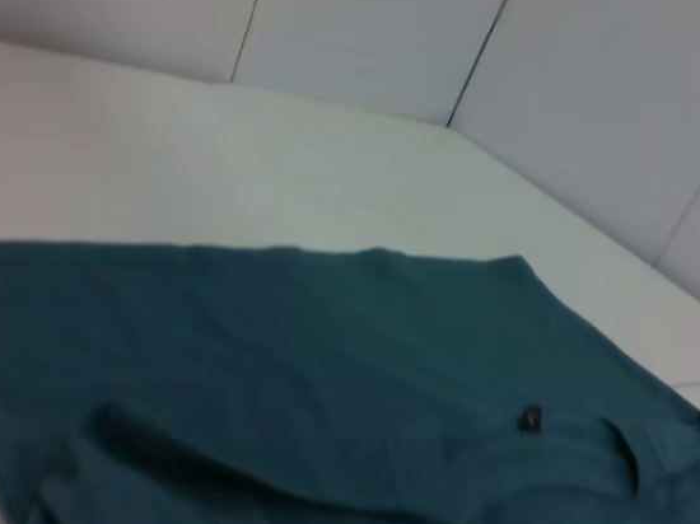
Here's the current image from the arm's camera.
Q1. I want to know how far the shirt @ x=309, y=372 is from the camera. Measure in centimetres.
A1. 45.8 centimetres.

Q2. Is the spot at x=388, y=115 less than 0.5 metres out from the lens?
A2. No.

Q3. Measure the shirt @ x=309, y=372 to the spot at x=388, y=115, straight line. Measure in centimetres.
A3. 68.9 centimetres.

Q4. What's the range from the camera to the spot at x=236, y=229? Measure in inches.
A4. 23.3 inches.

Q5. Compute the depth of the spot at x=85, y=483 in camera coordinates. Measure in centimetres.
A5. 29.3 centimetres.

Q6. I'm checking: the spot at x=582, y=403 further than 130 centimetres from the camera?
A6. No.

